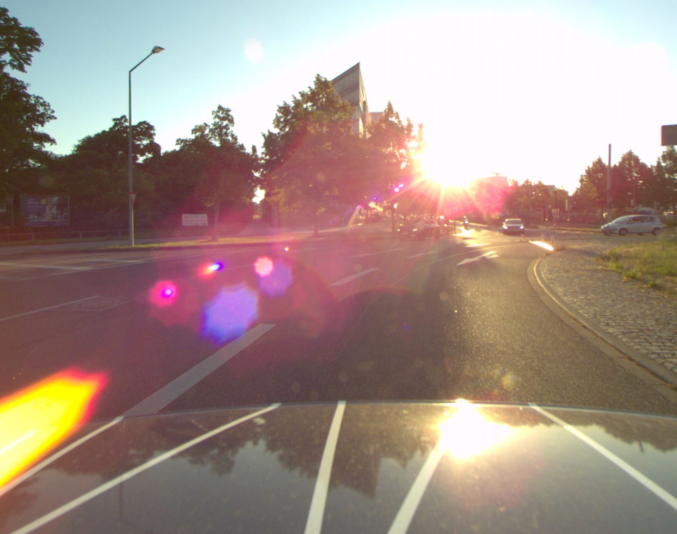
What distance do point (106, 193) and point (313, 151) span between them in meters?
21.5

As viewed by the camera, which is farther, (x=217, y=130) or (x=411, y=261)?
(x=217, y=130)

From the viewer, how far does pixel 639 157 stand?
63551 millimetres

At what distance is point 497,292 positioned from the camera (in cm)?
779

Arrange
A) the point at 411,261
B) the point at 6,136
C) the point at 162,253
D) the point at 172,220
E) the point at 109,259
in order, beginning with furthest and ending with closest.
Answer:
the point at 172,220
the point at 6,136
the point at 162,253
the point at 109,259
the point at 411,261

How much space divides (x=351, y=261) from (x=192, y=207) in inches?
2319

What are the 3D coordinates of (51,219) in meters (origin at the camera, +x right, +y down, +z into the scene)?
(-23.43, -3.95, 30.32)

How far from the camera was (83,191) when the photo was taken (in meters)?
33.1

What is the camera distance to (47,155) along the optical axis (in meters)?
33.3

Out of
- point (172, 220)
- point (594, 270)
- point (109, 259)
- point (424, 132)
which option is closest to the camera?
point (594, 270)

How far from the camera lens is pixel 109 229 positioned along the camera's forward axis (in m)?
31.0

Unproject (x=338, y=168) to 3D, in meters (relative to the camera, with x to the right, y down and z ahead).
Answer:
(-0.04, -7.53, 27.48)

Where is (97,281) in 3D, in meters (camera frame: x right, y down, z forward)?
(-6.49, 0.36, 10.21)

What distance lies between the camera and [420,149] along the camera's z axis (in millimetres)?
33297

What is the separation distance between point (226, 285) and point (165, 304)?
202cm

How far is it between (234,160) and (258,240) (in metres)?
6.40

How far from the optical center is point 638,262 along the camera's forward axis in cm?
992

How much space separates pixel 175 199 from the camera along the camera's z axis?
54.9 metres

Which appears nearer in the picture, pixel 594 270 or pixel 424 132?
pixel 594 270

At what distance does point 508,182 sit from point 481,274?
5525 cm

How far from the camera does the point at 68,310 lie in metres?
7.06

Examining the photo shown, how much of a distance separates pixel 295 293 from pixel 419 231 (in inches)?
729

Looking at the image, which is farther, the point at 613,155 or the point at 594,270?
the point at 613,155
